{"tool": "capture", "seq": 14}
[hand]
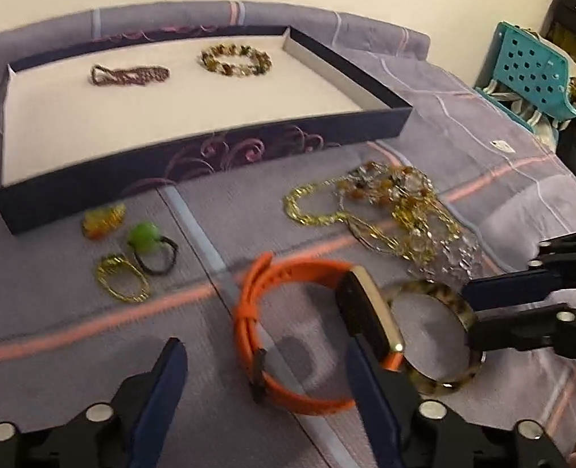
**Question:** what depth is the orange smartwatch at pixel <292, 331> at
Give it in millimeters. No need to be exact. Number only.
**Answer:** 143

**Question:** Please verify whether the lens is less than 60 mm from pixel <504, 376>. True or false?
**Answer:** False.

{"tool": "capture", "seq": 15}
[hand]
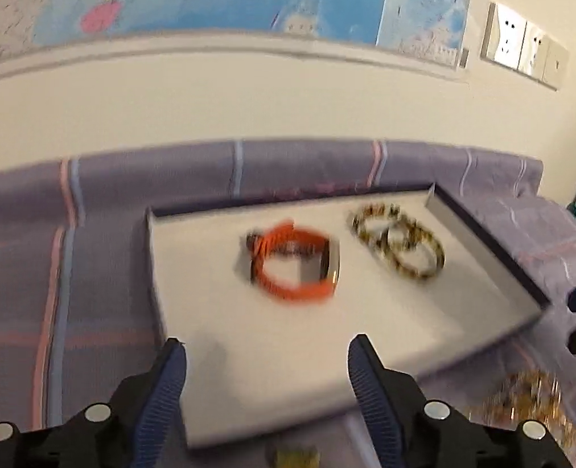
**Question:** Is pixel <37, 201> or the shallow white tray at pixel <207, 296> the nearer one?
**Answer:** shallow white tray at pixel <207, 296>

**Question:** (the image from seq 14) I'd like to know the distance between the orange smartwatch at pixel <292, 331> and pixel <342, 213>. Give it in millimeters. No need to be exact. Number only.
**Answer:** 82

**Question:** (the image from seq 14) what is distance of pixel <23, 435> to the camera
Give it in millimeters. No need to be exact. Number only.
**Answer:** 57

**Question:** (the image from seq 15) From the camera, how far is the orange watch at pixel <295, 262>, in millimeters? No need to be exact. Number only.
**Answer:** 271

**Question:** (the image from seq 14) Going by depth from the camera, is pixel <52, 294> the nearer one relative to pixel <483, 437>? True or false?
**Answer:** False.

